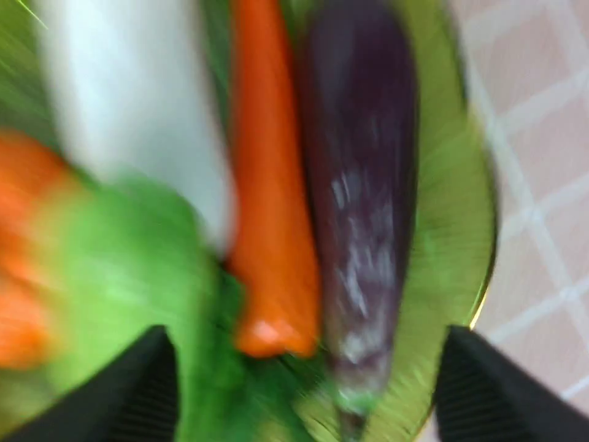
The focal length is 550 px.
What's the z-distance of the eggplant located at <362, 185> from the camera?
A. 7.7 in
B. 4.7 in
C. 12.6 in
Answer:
A.
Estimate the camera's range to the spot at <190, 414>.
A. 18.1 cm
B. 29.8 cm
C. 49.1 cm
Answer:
A.
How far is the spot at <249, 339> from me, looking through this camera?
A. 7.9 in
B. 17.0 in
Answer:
A.
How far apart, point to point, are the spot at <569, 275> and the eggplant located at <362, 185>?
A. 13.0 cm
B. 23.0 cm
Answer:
A.
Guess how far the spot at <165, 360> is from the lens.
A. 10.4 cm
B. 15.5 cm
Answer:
A.
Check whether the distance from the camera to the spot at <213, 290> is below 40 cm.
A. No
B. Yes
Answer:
B.
